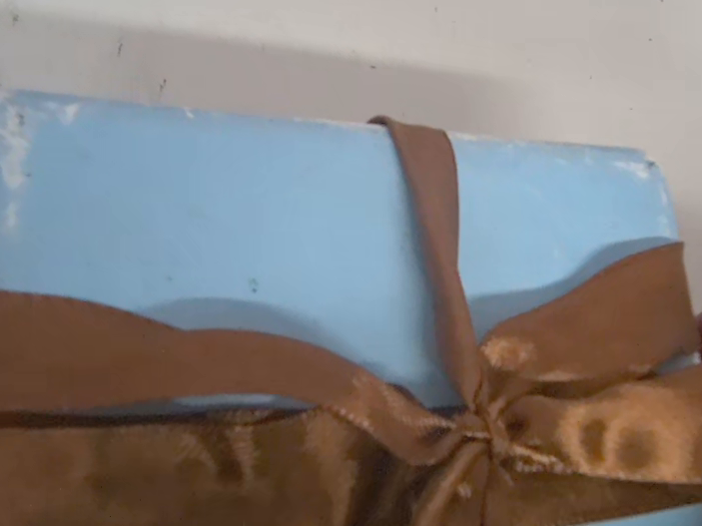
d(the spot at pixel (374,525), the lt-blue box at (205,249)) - 0.05 m
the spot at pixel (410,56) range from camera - 0.25 m
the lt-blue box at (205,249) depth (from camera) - 0.11 m
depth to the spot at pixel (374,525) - 0.10 m
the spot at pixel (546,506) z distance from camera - 0.11 m
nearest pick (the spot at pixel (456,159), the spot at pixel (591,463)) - the spot at pixel (591,463)
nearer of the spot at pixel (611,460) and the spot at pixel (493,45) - the spot at pixel (611,460)
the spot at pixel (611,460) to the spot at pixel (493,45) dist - 0.18 m
